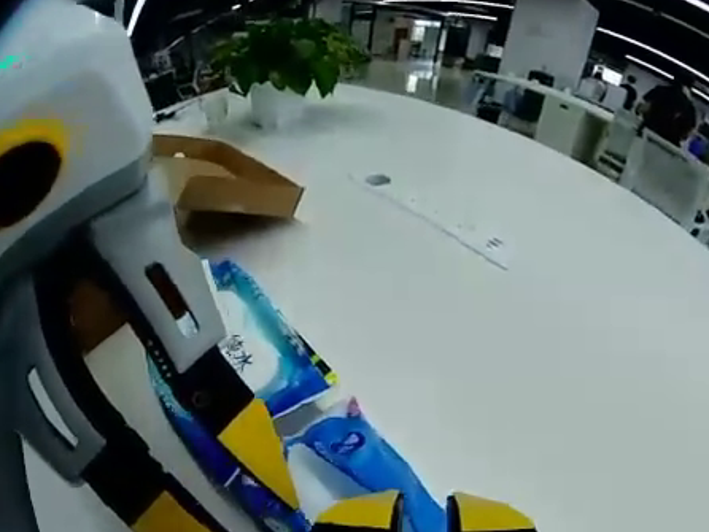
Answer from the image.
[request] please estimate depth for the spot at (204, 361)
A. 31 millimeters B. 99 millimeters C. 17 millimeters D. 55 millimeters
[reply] B
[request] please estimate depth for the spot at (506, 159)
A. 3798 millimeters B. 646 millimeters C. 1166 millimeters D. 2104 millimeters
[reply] B
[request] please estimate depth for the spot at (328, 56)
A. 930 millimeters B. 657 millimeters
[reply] B
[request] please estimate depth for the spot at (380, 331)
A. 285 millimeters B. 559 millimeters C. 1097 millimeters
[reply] A
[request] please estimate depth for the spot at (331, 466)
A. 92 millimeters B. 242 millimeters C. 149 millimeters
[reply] C
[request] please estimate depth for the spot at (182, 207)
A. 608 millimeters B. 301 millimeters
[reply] B
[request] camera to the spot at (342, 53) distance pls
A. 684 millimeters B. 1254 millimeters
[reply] A
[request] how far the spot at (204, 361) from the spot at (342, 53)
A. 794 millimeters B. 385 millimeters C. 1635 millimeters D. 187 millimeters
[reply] A
